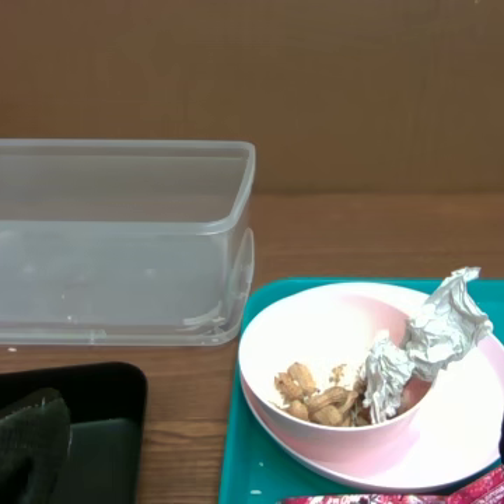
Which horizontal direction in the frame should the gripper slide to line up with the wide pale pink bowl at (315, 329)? right
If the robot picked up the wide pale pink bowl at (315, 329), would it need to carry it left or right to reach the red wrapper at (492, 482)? right
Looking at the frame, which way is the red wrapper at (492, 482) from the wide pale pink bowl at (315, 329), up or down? down
